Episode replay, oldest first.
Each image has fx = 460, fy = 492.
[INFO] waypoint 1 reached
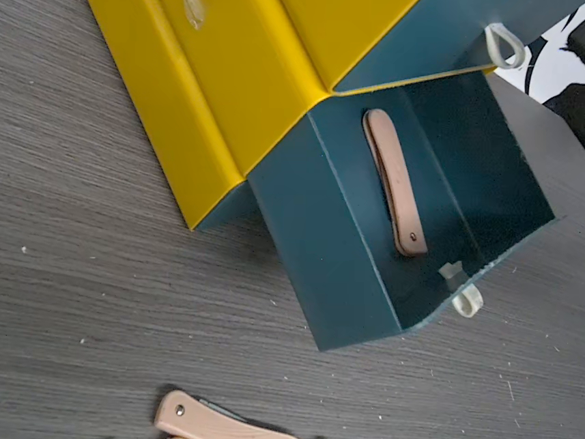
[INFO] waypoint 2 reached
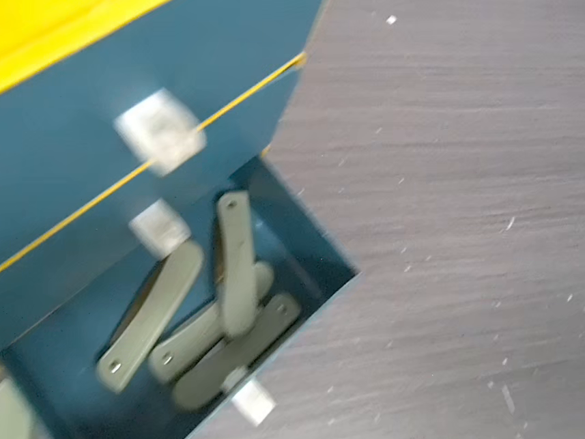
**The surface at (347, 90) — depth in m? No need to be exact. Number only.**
0.42

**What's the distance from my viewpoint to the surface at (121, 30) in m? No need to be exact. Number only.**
0.11

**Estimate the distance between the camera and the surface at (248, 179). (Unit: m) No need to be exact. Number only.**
0.31

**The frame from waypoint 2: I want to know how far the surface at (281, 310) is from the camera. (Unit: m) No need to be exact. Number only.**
0.31

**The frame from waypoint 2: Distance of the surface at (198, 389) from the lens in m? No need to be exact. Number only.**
0.28

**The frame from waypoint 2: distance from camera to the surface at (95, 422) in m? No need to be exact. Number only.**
0.26

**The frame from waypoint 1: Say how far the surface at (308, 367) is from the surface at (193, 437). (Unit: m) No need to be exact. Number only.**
0.10

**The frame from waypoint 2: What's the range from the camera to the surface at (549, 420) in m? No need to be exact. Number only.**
0.36

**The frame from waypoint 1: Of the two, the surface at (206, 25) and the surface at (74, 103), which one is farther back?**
surface at (74, 103)

